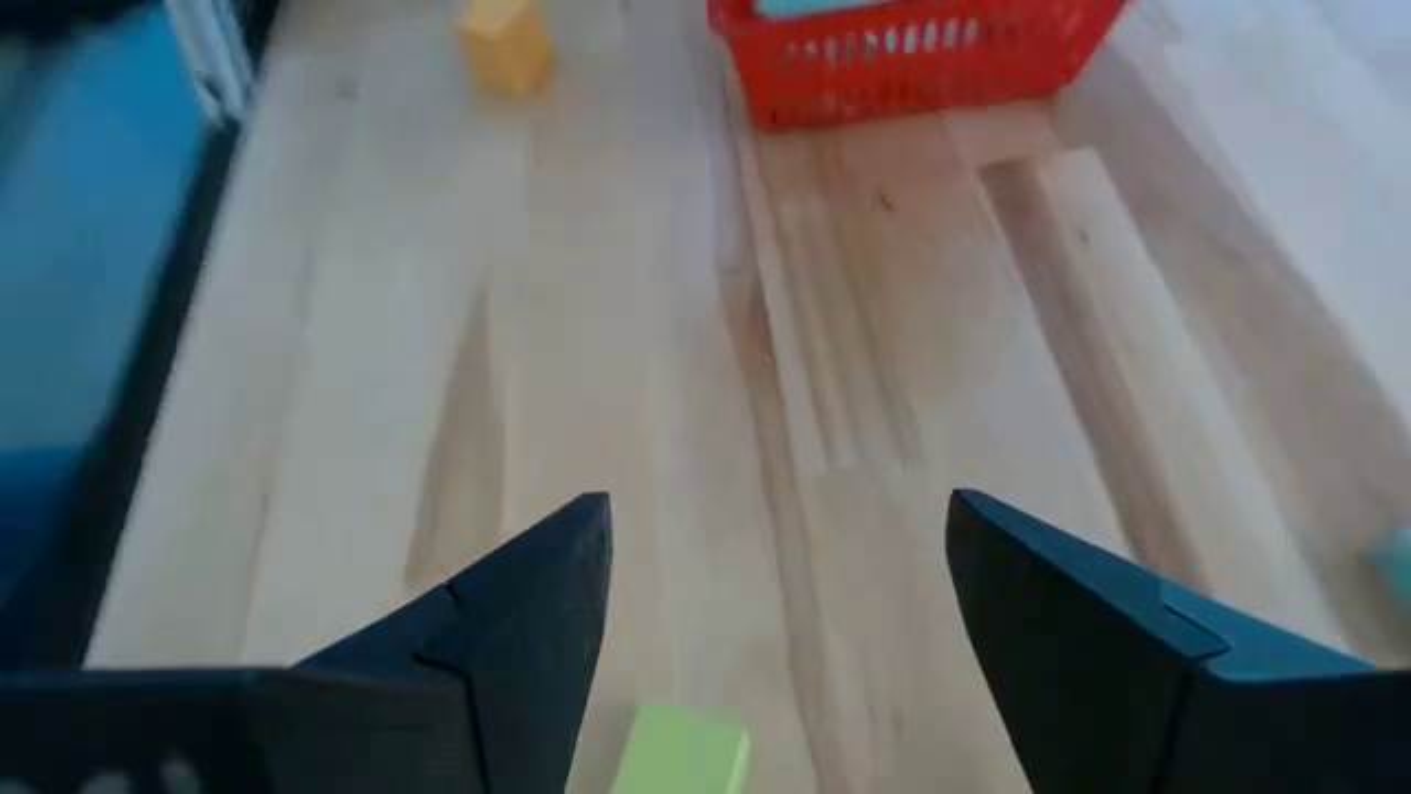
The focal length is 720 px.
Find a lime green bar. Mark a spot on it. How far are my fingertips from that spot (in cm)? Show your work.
Where the fingertips would meet: pixel (788, 520), depth ≈ 10.9 cm
Lime green bar: pixel (688, 750), depth ≈ 18.9 cm
Forward = object depth - fingertip depth = 18.9 - 10.9 = 8.0 cm
Right of the fingertips ≈ -1.9 cm
Down from the fingertips ≈ 7.5 cm
Total distance = sqrt(forward^2 + right^2 + down^2) = sqrt(8.0^2 + (-1.9)^2 + 7.5^2) = 11.1 cm
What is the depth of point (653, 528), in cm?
22.3
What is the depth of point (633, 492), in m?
0.229
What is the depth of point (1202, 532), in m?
0.203
